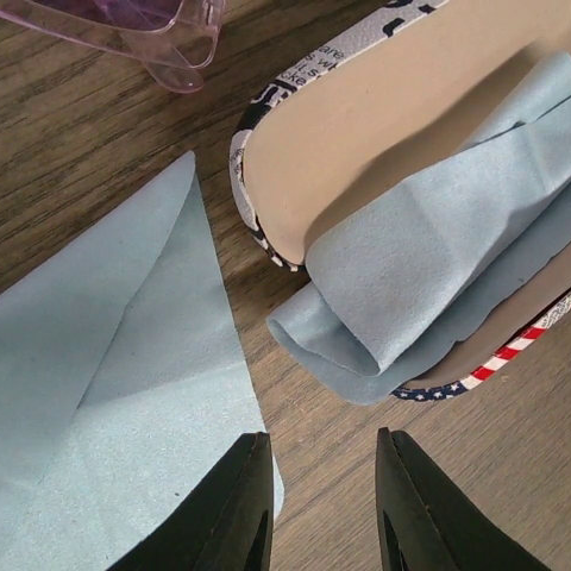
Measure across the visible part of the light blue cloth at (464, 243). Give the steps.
Physical size ≈ 4.9 cm
Opposite edges: (411, 176), (506, 296)
Size in the image = √((506 − 411)² + (296 − 176)²) = 153 px
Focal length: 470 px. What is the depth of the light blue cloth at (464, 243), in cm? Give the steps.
Depth = focal length × physical size ÷ size in the image = 470 × 4.9 ÷ 153 = 15.1 cm
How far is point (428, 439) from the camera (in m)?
0.178
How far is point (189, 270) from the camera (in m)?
0.144
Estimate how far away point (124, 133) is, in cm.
13.6
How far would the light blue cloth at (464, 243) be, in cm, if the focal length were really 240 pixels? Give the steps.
Depth = focal length × physical size ÷ size in the image = 240 × 4.9 ÷ 153 = 7.7 cm
